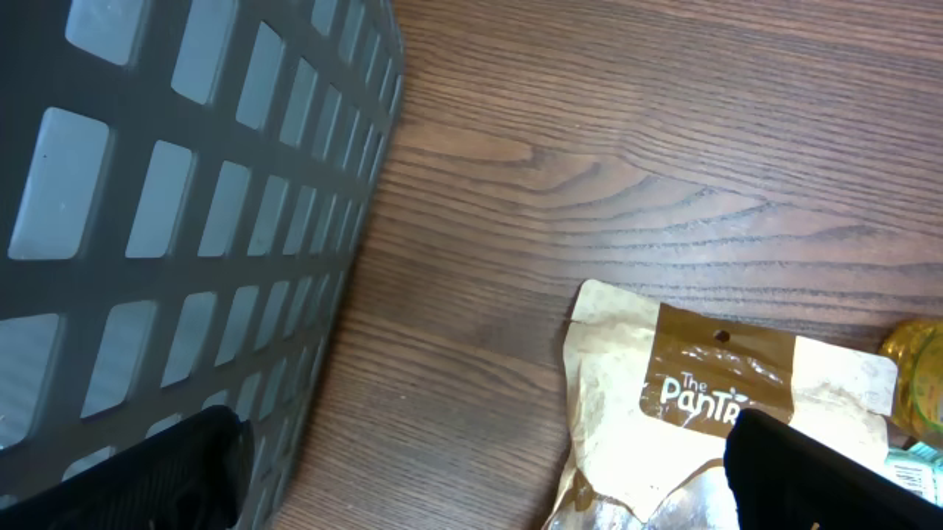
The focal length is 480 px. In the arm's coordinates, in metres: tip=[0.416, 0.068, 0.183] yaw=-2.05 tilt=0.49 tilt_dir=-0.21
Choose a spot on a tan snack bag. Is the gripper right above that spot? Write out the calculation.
Tan snack bag: at (707, 398)
Going straight down, the gripper lands at: (516, 330)
Gap right in the picture ≈ 0.095 m
Gap up in the picture ≈ -0.027 m
Picture right, in the arm's axes = (cos(yaw), sin(yaw)) = (cos(-2.05), sin(-2.05)) = (-0.461, -0.887)
Picture up, in the arm's axes = (-sin(yaw), cos(yaw)) = (0.887, -0.461)
Move = gap right · picture right + gap up · picture up = 0.095 · (-0.461, -0.887) + (-0.027) · (0.887, -0.461) = (-0.068, -0.072) m
Target = tip + move = (0.416, 0.068) + (-0.068, -0.072) = (0.348, -0.004) m
Distance to move = √((-0.068)² + (-0.072)²) = 0.099 m
Lined up (within 0.02 m)? 0.099 ≥ 0.02, so no
